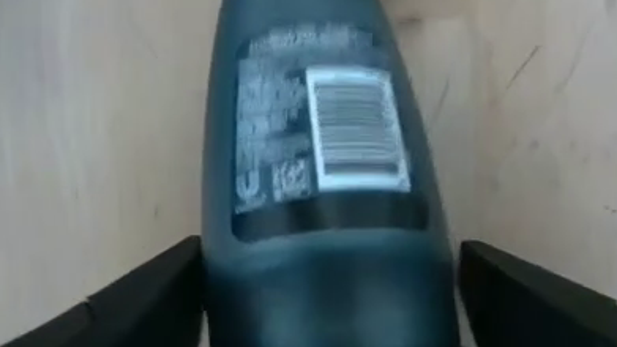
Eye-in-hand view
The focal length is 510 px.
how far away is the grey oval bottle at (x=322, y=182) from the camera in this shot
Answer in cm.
The depth is 7.4 centimetres.
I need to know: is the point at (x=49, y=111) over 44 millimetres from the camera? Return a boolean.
True
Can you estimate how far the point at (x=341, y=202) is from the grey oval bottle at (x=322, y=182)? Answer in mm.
About 4 millimetres.
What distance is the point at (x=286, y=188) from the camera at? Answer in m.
The depth is 0.075 metres.
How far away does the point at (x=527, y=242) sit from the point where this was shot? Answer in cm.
Roughly 10.9 centimetres from the viewpoint.
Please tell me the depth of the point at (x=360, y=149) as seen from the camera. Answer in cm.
The point at (x=360, y=149) sits about 7.7 centimetres away.
